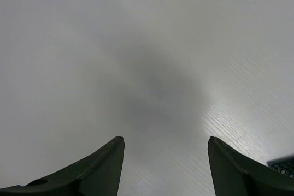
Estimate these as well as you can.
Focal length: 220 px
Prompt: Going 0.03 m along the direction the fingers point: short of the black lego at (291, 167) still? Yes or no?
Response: yes

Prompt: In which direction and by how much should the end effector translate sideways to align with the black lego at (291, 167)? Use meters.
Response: 0.164 to the right

